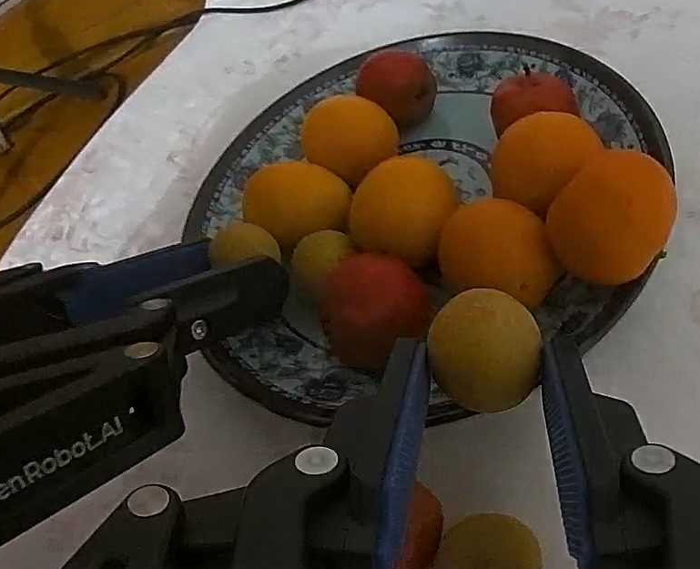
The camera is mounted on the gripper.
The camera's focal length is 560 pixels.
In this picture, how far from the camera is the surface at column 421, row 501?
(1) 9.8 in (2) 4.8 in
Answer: 2
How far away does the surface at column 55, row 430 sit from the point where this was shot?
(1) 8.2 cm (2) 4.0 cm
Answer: 1
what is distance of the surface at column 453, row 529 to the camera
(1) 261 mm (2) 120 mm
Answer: 2
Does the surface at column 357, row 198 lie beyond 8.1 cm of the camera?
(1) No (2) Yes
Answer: 2
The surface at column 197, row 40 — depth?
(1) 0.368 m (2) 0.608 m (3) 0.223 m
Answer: 1
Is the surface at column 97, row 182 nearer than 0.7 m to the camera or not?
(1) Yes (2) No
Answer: 1
